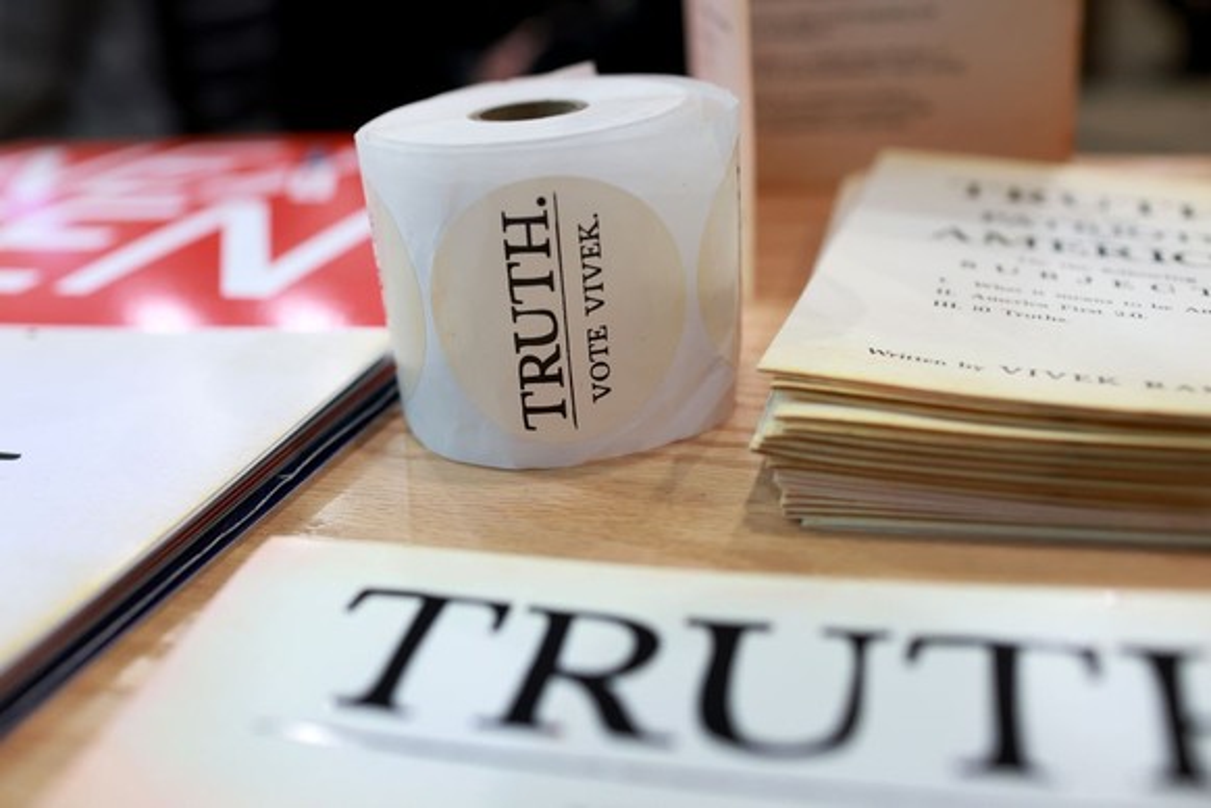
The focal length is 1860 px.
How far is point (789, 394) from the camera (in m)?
0.345
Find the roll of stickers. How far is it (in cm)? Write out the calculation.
Position in the image: (560, 263)
Edge pixels: (556, 463), (564, 80)
Size in the image = sqrt((564 - 556)^2 + (463 - 80)^2) = 383 px
Physical size ≈ 7.5 cm
Distance from the camera = focal length * physical size / size in the image = 1860 * 7.5 / 383 = 36.4 cm
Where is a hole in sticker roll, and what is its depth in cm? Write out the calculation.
Position in the image: (529, 111)
Edge pixels: (471, 115), (585, 105)
Size in the image = sqrt((585 - 471)^2 + (115 - 105)^2) = 114 px
Physical size ≈ 2.4 cm
Distance from the camera = focal length * physical size / size in the image = 1860 * 2.4 / 114 = 39.2 cm
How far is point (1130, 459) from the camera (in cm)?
32.6
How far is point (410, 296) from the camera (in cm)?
36.6
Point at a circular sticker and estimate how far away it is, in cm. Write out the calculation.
Position in the image: (558, 305)
Edge pixels: (548, 178), (571, 440)
Size in the image = sqrt((571 - 548)^2 + (440 - 178)^2) = 263 px
Physical size ≈ 5.1 cm
Distance from the camera = focal length * physical size / size in the image = 1860 * 5.1 / 263 = 36.1 cm
